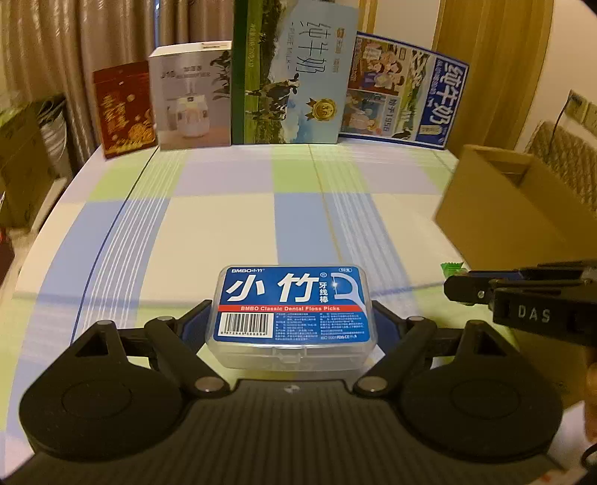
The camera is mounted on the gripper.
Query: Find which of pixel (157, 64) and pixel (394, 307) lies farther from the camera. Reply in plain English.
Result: Pixel (157, 64) lies farther out.
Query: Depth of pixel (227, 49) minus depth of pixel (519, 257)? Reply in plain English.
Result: My estimate is 5 inches.
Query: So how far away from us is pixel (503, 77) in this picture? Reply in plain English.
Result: It's roughly 21 inches from the lens.
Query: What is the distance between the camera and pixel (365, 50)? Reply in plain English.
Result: It's roughly 16 inches from the lens.
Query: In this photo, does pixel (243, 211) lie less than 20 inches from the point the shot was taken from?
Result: yes
